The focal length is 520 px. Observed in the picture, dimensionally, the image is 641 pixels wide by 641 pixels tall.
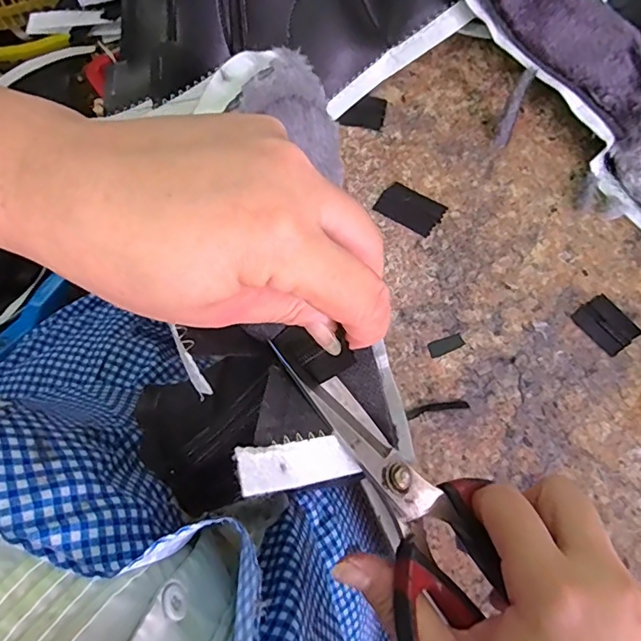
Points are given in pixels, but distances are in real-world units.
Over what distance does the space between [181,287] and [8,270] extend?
0.834 metres

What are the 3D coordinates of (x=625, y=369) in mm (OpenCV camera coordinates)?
(205, 32, 364)

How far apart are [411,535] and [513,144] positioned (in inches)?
11.85

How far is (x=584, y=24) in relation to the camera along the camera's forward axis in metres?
0.360

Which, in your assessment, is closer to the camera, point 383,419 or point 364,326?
point 364,326

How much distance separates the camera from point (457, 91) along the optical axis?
1.315 ft

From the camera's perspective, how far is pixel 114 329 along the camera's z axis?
398 mm

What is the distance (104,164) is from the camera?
0.462ft

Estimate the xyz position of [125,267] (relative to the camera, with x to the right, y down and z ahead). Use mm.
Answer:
(-55, -15, 142)

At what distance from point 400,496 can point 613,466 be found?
0.207 meters

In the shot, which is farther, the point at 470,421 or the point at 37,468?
the point at 470,421

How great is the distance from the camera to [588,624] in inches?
7.35

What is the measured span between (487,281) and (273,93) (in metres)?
0.221

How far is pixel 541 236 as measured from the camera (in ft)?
1.249

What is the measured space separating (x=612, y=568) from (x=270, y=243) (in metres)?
0.175

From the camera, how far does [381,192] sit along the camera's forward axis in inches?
15.07

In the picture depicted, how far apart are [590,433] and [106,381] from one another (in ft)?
1.100

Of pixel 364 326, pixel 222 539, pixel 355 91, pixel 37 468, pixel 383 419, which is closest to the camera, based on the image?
pixel 364 326

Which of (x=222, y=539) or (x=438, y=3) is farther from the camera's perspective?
(x=438, y=3)

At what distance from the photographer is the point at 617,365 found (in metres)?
0.365

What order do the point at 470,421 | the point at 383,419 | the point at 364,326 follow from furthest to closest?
the point at 470,421
the point at 383,419
the point at 364,326

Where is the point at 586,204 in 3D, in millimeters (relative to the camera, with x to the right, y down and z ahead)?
(189, -84, 380)

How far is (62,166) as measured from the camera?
14.0cm
